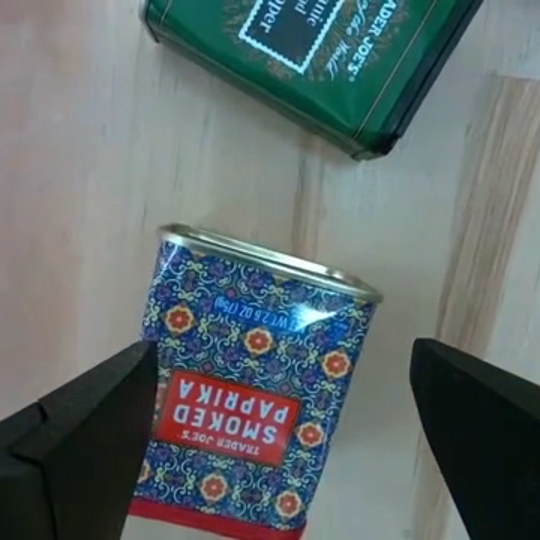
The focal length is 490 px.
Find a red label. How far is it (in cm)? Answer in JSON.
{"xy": [227, 419], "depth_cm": 12.3}
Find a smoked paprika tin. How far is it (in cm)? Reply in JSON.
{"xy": [257, 315], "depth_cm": 11.9}
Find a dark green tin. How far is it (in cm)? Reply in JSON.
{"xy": [336, 59], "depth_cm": 13.5}
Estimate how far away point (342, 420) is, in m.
0.18
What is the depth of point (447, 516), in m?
0.19
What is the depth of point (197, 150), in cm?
16.7
